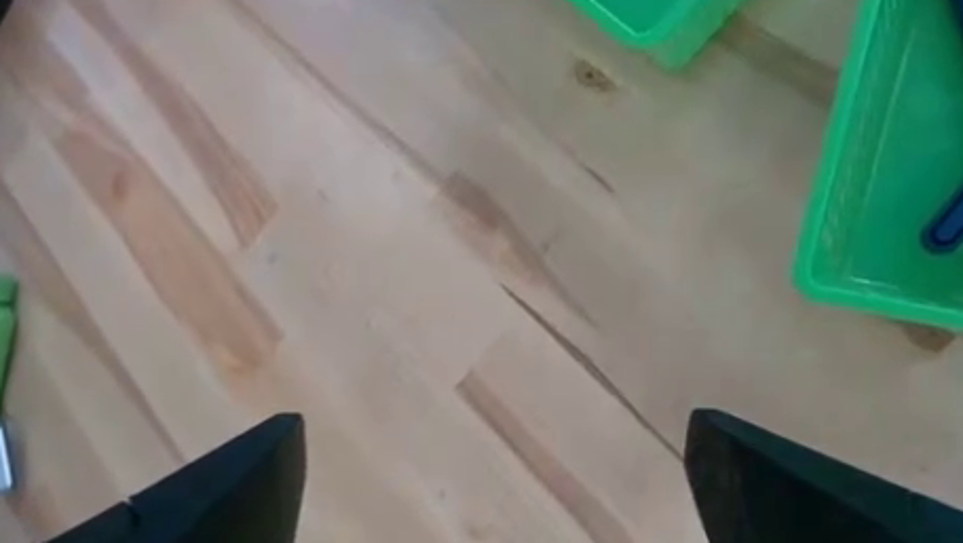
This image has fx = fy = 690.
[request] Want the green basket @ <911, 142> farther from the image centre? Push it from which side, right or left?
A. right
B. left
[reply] B.
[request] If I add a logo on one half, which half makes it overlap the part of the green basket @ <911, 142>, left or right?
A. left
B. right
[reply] B.
